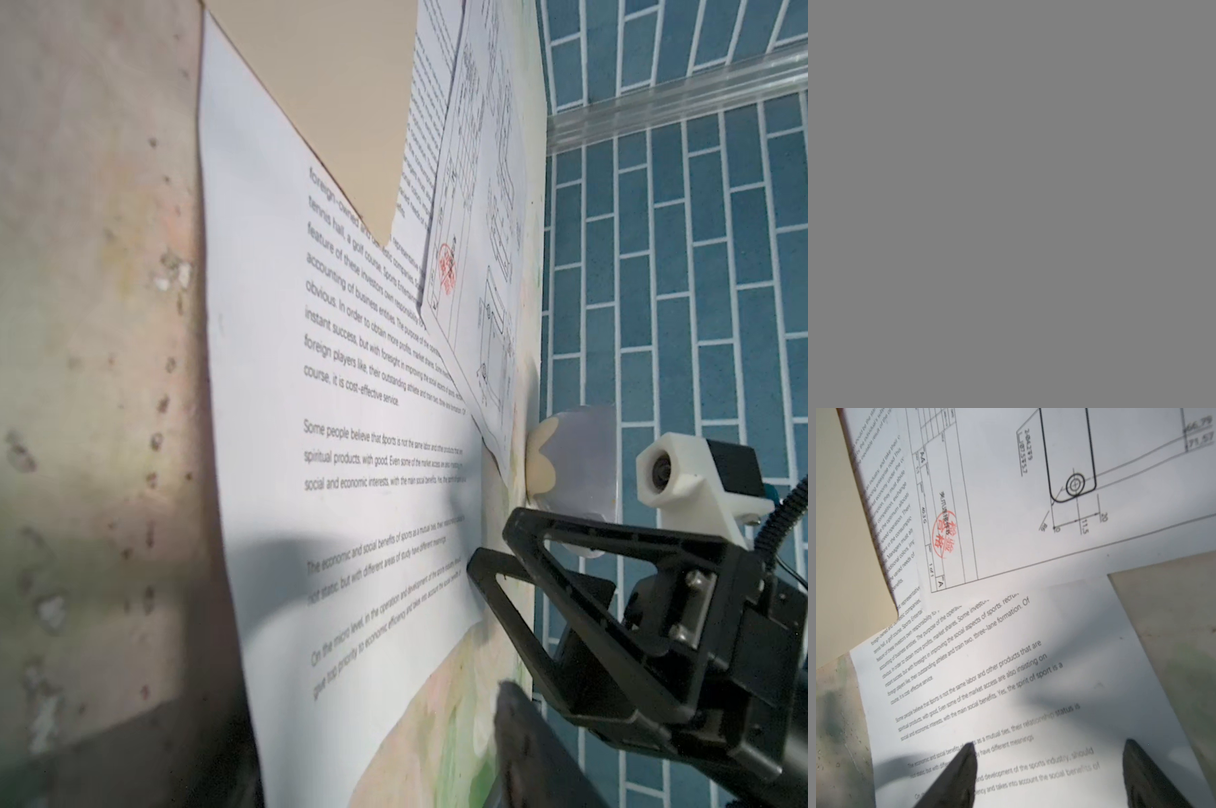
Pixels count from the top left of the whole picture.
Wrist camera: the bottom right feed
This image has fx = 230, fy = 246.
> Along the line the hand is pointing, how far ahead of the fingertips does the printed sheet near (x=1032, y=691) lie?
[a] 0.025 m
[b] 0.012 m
[a] 0.025 m
